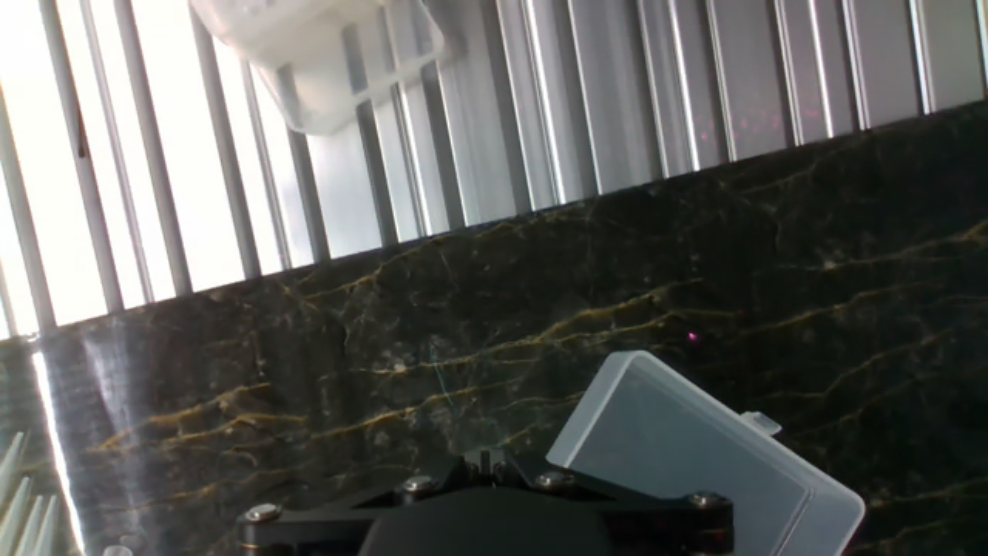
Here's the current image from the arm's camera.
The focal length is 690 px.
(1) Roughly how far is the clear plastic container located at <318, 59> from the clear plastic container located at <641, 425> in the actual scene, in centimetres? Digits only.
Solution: 26.2
